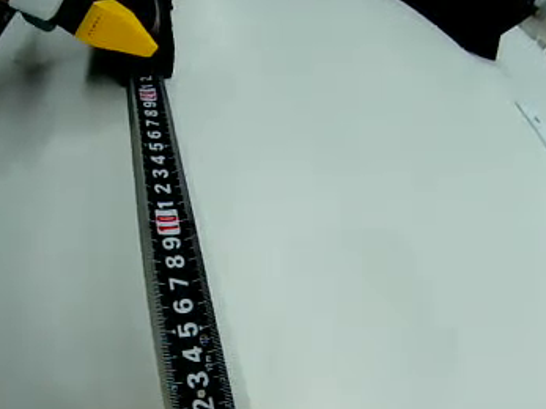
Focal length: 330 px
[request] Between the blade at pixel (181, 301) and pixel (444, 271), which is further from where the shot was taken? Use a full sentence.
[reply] Between pixel (444, 271) and the blade at pixel (181, 301), the one lying at greater depth is pixel (444, 271).
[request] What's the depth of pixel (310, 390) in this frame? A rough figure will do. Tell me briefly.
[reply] Pixel (310, 390) appears at a camera distance of 124 millimeters.
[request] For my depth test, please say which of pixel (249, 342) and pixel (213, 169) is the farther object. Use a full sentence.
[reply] As for pixel (249, 342) and pixel (213, 169), the farther away is pixel (213, 169).
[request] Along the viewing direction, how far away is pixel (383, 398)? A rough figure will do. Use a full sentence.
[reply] The estimated depth of pixel (383, 398) from the camera is 125 millimeters.
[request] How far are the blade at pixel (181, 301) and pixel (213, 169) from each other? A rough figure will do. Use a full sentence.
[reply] The estimated distance from pixel (213, 169) to the blade at pixel (181, 301) is 84 millimeters.
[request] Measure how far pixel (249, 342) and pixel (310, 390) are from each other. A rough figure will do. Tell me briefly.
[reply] distance from pixel (249, 342) to pixel (310, 390) is roughly 34 millimeters
